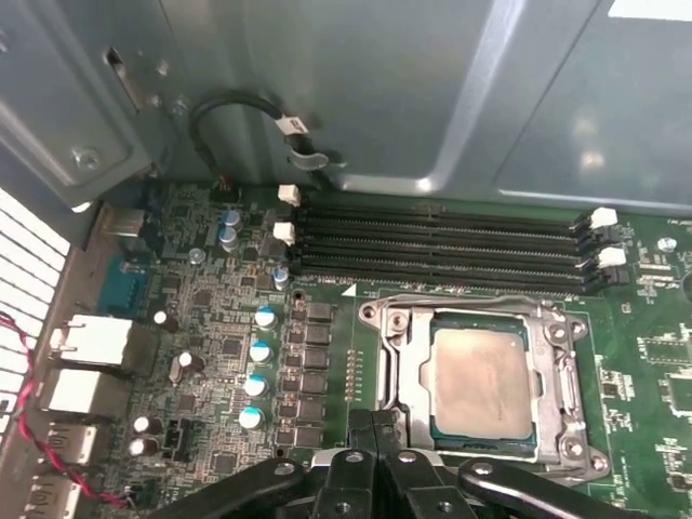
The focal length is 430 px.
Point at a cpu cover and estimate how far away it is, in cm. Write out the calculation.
Pixel: (562, 373)
Edges: (376, 386), (579, 390)
Size in pixels = √((579 - 376)² + (390 - 386)²) = 203 px
True size ≈ 8.4 cm
Depth = focal length × true size / size in pixels = 430 × 8.4 / 203 = 17.8 cm
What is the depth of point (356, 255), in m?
0.202
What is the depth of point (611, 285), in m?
0.187
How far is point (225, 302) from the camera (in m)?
0.193
